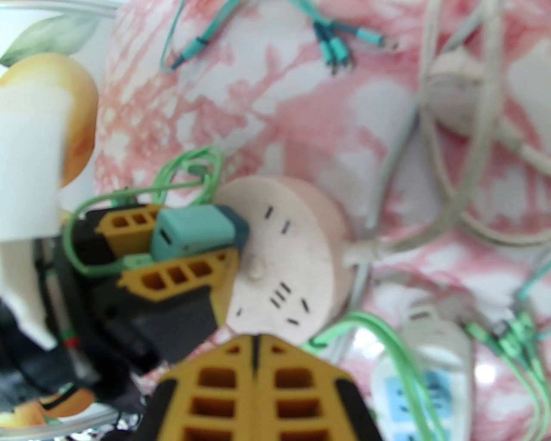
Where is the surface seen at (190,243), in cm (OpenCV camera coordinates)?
(-3.0, 1.5, 12.7)

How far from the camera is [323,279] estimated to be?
0.421 feet

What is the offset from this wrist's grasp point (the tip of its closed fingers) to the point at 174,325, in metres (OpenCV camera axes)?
(-0.036, -0.002, 0.015)

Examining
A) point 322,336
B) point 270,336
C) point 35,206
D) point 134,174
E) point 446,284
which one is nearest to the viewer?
point 35,206

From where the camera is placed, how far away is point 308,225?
5.21 inches

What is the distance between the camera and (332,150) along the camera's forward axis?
15.1 cm

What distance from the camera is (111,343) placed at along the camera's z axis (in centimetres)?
9.5

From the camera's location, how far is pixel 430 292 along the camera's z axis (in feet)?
0.388

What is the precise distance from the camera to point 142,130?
0.301 m

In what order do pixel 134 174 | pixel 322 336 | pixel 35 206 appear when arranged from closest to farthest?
pixel 35 206 < pixel 322 336 < pixel 134 174

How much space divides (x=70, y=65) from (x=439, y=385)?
2.169 ft

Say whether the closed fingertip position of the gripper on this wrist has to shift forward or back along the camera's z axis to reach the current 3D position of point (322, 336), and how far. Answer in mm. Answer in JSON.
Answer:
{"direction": "forward", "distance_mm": 45}

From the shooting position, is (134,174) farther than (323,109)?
Yes

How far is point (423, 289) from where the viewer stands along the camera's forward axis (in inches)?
4.76

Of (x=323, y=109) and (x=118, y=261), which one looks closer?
(x=118, y=261)

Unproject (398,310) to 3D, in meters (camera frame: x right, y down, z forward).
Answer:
(0.074, 0.053, 0.130)

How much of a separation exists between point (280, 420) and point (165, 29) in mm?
346

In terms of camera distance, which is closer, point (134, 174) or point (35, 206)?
point (35, 206)

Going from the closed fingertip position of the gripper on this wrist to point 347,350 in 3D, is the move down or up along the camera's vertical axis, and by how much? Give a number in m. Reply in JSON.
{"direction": "down", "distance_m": 0.036}

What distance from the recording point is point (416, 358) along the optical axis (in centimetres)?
9.6

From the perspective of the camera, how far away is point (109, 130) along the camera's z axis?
384 mm

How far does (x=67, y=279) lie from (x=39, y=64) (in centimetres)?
52.7

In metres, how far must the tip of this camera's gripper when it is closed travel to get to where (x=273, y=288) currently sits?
0.059

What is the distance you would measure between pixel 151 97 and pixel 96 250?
21.9 centimetres

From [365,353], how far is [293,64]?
0.180 metres

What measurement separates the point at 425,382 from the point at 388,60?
0.517ft

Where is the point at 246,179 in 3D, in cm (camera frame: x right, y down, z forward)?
(-0.6, -1.6, 15.5)
